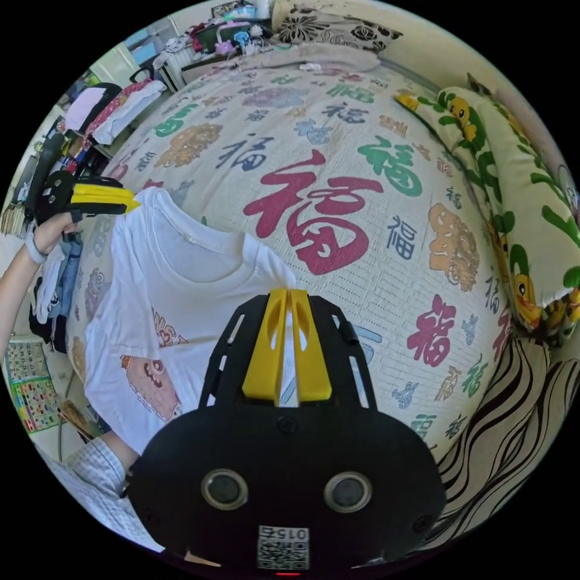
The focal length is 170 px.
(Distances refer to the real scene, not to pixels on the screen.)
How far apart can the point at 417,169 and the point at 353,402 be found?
15.75 inches

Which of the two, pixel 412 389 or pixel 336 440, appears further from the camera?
pixel 412 389

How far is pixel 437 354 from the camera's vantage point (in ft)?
0.696

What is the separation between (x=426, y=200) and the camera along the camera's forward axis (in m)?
0.220

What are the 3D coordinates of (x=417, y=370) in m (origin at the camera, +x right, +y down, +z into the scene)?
(0.202, 0.122, 0.211)

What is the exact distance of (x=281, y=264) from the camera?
0.215 metres

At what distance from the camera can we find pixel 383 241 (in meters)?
0.217

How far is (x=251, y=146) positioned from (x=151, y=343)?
383 millimetres

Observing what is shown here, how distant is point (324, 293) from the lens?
0.708 feet

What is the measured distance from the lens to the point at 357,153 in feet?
0.728

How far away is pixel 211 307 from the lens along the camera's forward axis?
0.714ft

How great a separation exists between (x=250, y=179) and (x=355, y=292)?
0.230 metres

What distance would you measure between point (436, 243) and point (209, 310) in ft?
1.235

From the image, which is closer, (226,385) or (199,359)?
(226,385)

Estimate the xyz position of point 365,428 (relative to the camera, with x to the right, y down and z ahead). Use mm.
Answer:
(24, 43, 42)

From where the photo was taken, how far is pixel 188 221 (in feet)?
0.738

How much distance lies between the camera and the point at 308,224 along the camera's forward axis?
0.717 feet

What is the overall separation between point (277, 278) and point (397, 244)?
0.183m

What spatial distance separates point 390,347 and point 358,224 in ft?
0.594

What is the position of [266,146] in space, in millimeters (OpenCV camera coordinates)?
(-44, -257, 227)

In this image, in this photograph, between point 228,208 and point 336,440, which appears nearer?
point 336,440
